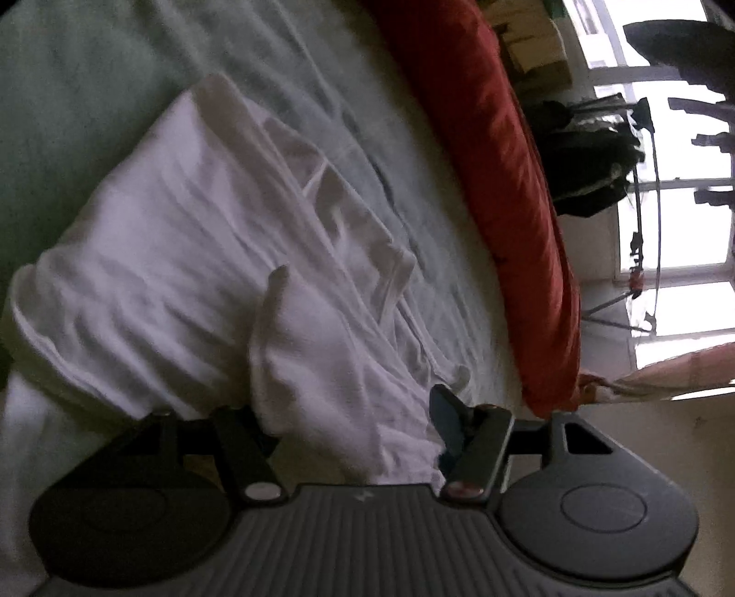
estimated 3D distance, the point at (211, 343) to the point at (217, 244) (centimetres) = 3.7
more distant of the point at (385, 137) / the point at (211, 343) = point at (385, 137)
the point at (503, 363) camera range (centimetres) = 52.7
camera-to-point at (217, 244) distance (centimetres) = 11.8
